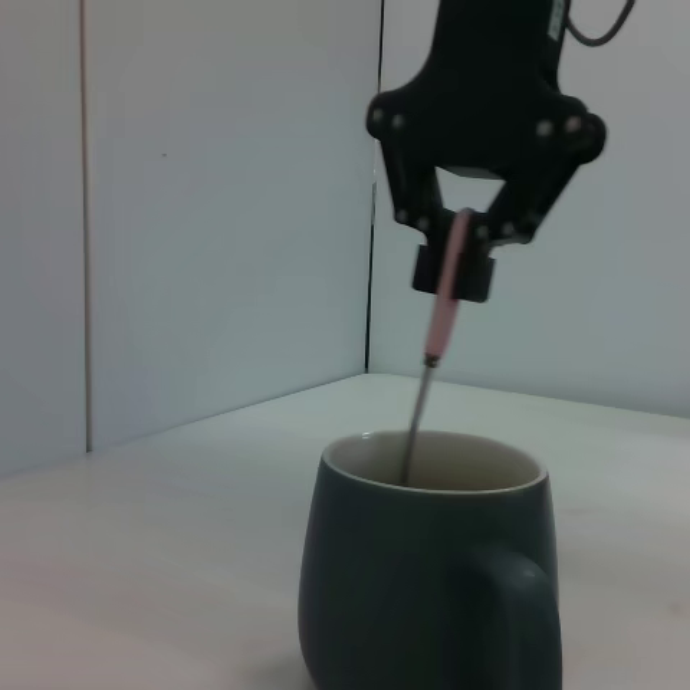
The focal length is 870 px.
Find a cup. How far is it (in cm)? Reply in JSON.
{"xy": [423, 575], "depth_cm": 26.5}
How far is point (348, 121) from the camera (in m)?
0.877
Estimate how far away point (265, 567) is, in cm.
43.7
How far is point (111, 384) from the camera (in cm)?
63.0
